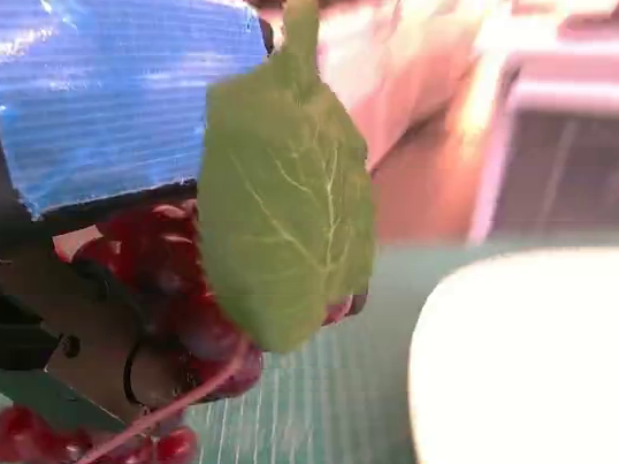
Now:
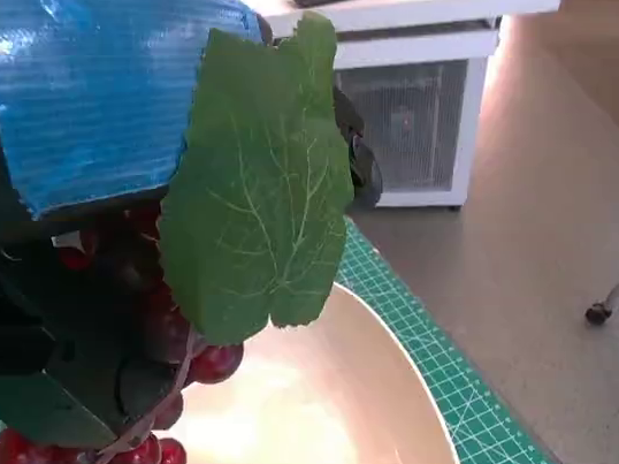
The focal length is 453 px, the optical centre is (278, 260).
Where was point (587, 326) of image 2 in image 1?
out of view
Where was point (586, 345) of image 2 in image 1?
out of view
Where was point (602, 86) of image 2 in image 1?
out of view
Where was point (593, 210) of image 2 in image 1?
out of view
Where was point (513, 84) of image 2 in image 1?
out of view
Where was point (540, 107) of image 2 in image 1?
out of view
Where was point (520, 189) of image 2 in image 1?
out of view
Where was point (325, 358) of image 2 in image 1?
out of view
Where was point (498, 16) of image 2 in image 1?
out of view
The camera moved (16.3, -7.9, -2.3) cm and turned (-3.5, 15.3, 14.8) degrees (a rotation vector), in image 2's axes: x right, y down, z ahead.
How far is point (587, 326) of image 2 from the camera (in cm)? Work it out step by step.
Same point in image 1: out of view, so can't triangulate
Depth ~ 129.9 cm
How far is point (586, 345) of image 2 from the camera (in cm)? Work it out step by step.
Same point in image 1: out of view, so can't triangulate
Depth ~ 125.0 cm
